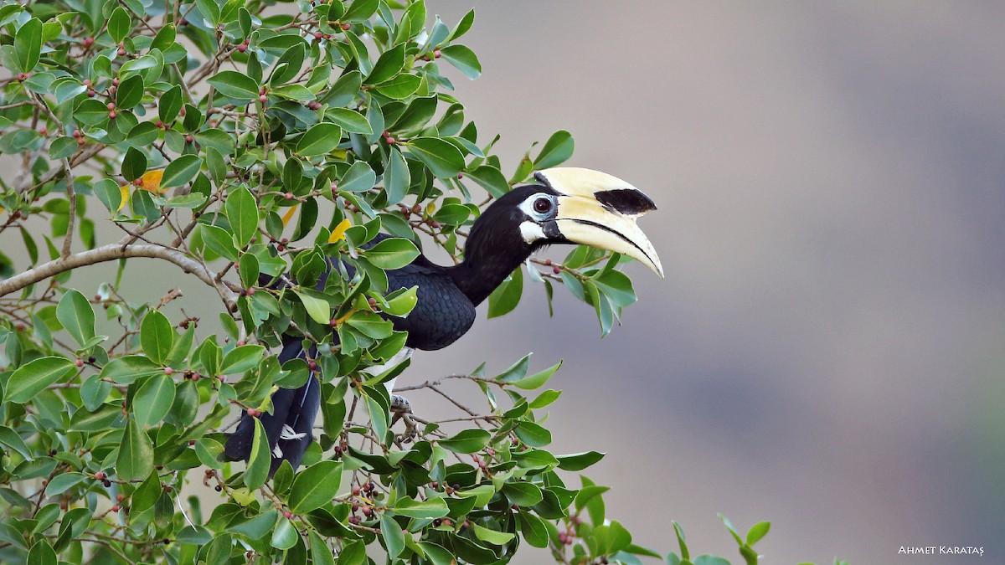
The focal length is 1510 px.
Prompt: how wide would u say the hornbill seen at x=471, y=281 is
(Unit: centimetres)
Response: 14.5

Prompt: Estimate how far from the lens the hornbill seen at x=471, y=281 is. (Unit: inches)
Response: 74.3

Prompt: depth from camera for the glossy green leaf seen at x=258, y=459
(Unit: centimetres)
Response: 134.4

